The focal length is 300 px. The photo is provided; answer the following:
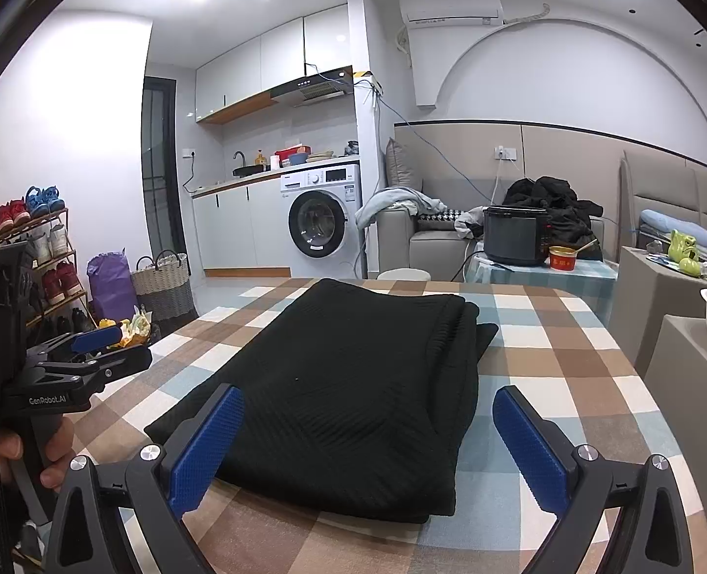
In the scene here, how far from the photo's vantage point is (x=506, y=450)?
192mm

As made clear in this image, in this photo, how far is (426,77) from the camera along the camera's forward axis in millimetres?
2163

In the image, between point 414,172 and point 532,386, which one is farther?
point 414,172

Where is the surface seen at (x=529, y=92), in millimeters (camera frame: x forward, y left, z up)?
(1906, -1526, 1771)

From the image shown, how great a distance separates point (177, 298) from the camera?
1552 millimetres

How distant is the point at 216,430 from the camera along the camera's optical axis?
0.277 feet

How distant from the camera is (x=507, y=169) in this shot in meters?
2.151

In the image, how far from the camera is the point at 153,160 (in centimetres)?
234.0

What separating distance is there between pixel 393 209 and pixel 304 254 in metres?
0.848

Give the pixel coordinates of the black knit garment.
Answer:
(355, 374)

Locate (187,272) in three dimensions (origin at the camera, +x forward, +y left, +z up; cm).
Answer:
(163.1, 101.0, 10.3)

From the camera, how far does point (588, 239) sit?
1140 millimetres

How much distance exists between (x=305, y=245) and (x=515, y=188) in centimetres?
168.2

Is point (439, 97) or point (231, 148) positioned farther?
point (231, 148)

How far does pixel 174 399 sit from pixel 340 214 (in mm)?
1971

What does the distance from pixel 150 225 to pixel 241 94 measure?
1575 millimetres

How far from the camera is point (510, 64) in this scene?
1866 millimetres

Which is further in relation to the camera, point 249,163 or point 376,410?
point 249,163
